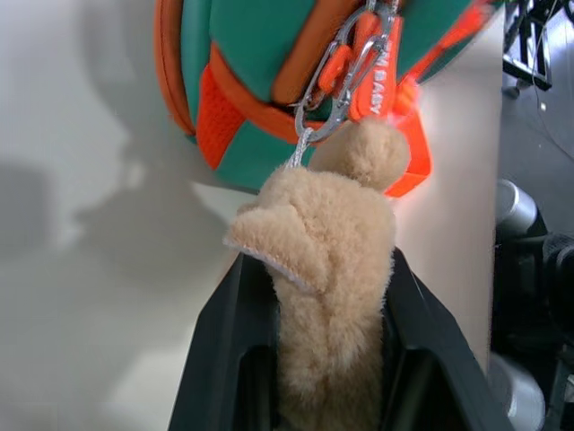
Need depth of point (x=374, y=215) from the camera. 2.7 inches
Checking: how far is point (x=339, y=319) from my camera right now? 2.4 inches
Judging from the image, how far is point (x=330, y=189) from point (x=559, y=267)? 15.9 inches
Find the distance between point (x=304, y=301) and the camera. 2.4 inches
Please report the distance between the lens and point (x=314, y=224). 2.5 inches
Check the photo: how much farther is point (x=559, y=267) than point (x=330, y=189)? 11.5 inches
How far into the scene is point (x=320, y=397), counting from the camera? 2.4 inches
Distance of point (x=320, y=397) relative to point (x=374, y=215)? 1.4 inches
